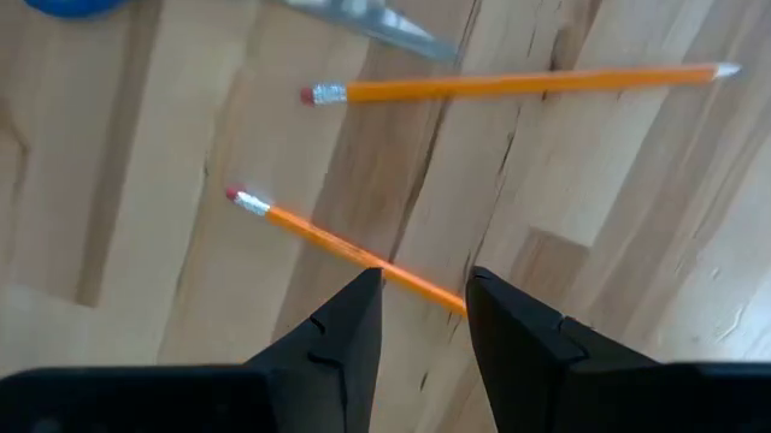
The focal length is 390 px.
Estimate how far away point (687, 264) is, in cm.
18.9
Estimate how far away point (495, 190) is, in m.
0.181
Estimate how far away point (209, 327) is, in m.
0.196
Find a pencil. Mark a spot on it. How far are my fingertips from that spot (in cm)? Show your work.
Where the fingertips would meet: pixel (432, 285), depth ≈ 10.9 cm
Pencil: pixel (325, 94), depth ≈ 17.2 cm
Forward = object depth − fingertip depth = 17.2 − 10.9 = 6.3 cm
Right of the fingertips ≈ -4.0 cm
Down from the fingertips ≈ -7.3 cm
Distance = √(forward² + right² + down²) = √(6.3² + (-4.0)² + (-7.3)²) = 10.4 cm
